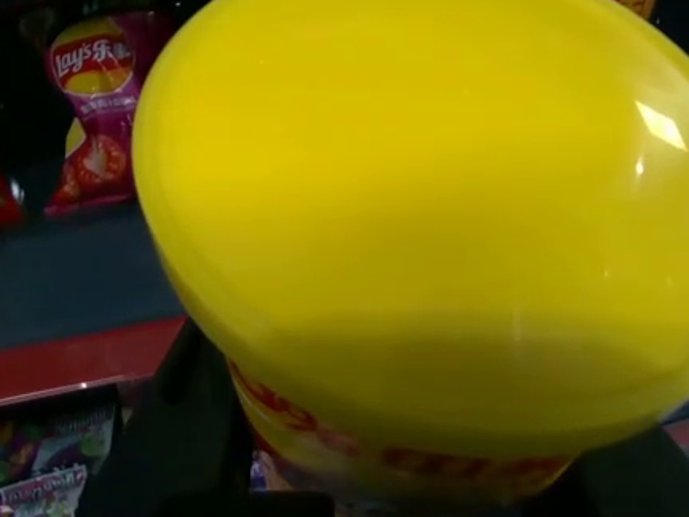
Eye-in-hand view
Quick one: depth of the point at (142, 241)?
45.1 centimeters from the camera.
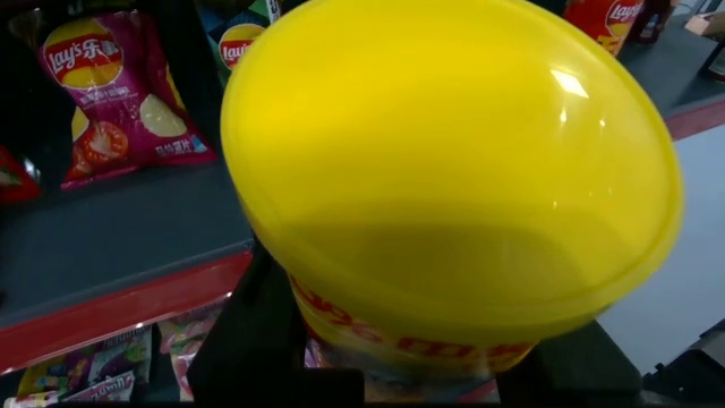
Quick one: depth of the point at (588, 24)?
39.4 centimeters from the camera.
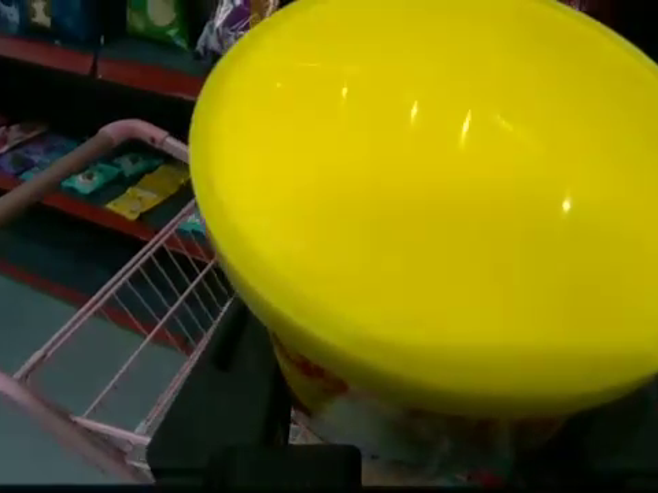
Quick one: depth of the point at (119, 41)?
92.7 centimeters from the camera.
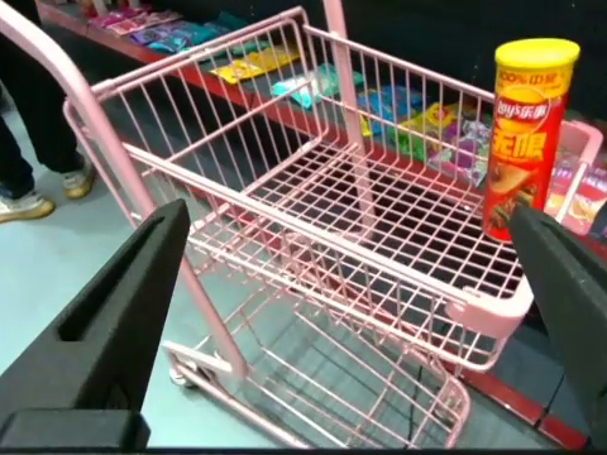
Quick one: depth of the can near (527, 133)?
38.7 centimeters from the camera.
